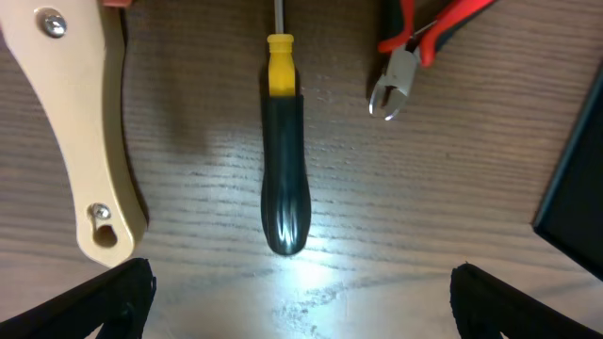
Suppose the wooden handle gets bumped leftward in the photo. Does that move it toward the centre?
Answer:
No.
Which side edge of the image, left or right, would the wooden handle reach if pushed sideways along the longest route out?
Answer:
Right.
